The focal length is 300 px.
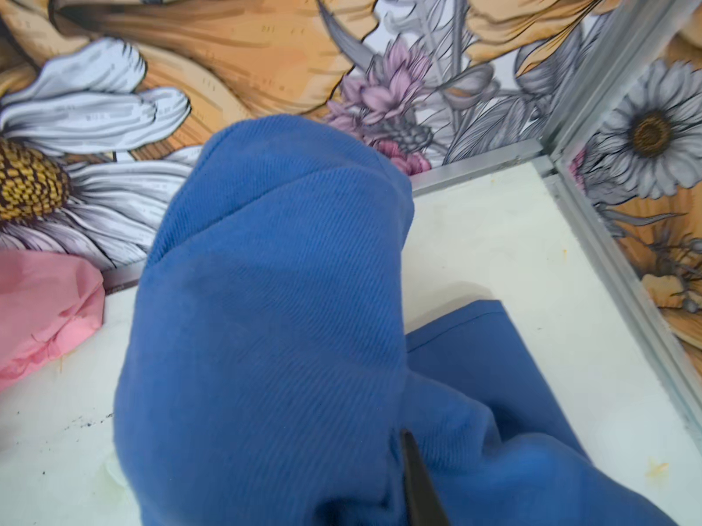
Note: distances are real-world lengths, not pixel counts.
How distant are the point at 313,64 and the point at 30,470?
0.442 meters

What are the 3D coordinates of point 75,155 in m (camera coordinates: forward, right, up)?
(0.256, -0.220, 0.080)

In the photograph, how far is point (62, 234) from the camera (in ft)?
1.057

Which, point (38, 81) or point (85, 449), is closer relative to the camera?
point (38, 81)

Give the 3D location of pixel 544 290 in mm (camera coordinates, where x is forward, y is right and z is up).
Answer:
(304, 210, -29)

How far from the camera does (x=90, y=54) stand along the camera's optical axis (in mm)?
204

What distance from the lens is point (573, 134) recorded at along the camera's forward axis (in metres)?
0.367

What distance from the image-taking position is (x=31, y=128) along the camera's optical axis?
0.760 ft

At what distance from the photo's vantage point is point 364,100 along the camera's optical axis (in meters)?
0.283

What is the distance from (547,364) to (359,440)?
0.968ft

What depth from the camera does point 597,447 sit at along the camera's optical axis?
248mm

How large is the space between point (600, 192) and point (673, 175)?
0.086 metres

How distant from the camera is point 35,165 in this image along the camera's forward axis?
0.255 meters

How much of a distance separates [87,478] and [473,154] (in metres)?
0.548

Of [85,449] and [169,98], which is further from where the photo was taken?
[85,449]

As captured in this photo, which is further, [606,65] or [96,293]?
[96,293]

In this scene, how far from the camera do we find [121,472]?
28.6cm
